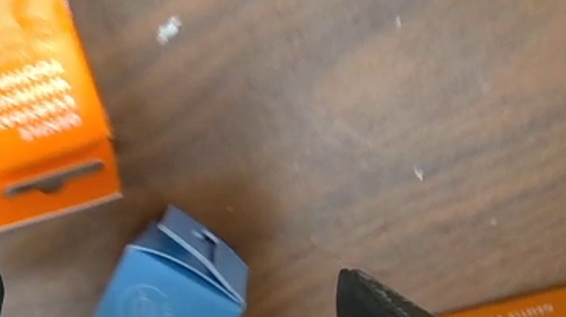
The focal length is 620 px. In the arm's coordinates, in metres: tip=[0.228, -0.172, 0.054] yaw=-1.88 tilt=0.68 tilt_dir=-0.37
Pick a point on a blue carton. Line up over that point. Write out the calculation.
Blue carton: at (175, 300)
Where the gripper would land: (166, 279)
Offset right in the picture ≈ 0.002 m
Offset up in the picture ≈ -0.005 m
Picture right, in the arm's axes = (cos(yaw), sin(yaw)) = (cos(-1.88), sin(-1.88)) = (-0.304, -0.953)
Picture up, in the arm's axes = (-sin(yaw), cos(yaw)) = (0.953, -0.304)
Move = offset right × picture right + offset up × picture up = 0.002 × (-0.304, -0.953) + (-0.005) × (0.953, -0.304) = (-0.005, 0.000) m
Target = tip + move = (0.228, -0.172) + (-0.005, 0.000) = (0.223, -0.172) m
Distance to move = √((-0.005)² + 0.000²) = 0.005 m
Lined up before the move (within 0.02 m)? 0.005 < 0.02, so yes
